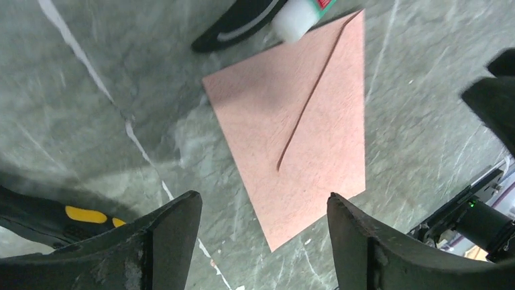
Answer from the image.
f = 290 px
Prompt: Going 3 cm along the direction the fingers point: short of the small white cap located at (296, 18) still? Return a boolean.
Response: True

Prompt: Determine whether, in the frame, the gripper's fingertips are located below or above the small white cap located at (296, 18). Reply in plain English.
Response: In the frame, the gripper's fingertips are below the small white cap located at (296, 18).

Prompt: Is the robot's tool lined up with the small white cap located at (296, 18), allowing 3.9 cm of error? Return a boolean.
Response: False

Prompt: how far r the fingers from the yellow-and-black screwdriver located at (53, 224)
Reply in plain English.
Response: Distance from the fingertips to the yellow-and-black screwdriver located at (53, 224): 9.6 cm.

